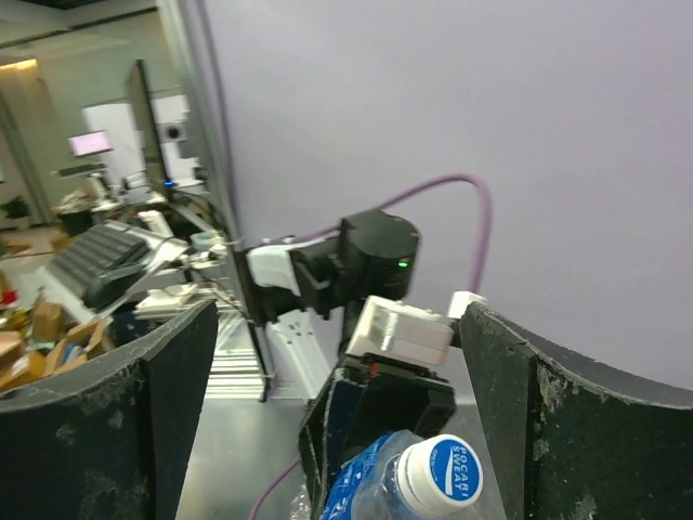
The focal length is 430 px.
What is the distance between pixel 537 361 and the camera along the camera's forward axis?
94 millimetres

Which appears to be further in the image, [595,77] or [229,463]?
[229,463]

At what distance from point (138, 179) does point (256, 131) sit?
12.656ft

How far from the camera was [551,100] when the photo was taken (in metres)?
0.66

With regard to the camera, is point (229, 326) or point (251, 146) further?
point (229, 326)

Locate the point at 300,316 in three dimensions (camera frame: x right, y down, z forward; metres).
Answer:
(-0.066, 0.082, 0.631)

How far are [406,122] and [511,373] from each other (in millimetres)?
660

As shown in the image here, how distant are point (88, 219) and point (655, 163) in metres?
4.51

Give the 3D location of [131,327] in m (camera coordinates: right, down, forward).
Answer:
(-1.424, 0.442, 2.818)

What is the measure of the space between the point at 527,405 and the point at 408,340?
150mm

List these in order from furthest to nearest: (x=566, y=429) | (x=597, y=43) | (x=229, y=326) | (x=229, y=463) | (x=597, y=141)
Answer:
(x=229, y=326)
(x=229, y=463)
(x=597, y=141)
(x=597, y=43)
(x=566, y=429)

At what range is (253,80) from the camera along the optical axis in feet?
2.40

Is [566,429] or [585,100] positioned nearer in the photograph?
[566,429]

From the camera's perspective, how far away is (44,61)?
172.84 inches

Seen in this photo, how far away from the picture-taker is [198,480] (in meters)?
0.74

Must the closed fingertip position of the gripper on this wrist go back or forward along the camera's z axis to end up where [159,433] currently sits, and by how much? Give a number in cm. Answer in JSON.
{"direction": "back", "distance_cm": 4.8}

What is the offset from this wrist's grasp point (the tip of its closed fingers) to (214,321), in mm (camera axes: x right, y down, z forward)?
(-44, 4, 1)

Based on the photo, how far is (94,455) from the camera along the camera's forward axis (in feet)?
0.25

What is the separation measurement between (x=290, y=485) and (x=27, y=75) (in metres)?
5.51

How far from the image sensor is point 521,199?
72.3 cm

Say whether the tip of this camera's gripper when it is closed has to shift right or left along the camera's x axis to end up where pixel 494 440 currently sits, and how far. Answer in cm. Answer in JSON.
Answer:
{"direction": "right", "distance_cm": 4.4}

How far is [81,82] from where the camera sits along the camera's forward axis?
4.39 meters

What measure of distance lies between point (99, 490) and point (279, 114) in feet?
2.41

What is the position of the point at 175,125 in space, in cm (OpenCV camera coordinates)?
(-30.1, -24.3, 75.3)

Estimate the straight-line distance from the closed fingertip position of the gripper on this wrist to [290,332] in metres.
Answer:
0.48

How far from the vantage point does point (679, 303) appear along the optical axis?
74.0cm

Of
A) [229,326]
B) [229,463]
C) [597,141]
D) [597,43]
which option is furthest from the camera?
[229,326]
